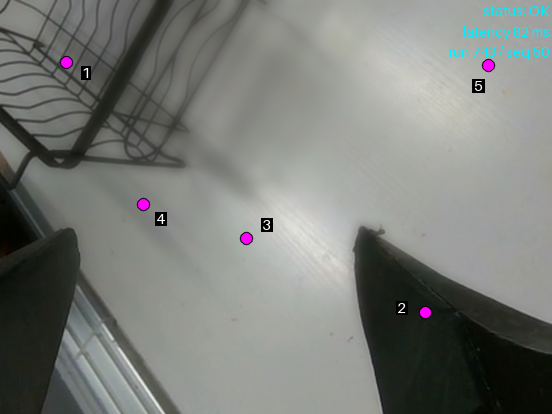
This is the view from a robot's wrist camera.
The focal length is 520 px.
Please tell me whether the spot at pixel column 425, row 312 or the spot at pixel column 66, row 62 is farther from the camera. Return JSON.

{"value": "spot at pixel column 66, row 62"}

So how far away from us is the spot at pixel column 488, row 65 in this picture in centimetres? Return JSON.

{"value_cm": 39.1}

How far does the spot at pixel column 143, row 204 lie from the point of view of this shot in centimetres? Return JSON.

{"value_cm": 53.0}

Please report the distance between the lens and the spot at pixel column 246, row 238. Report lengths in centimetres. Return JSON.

{"value_cm": 47.7}

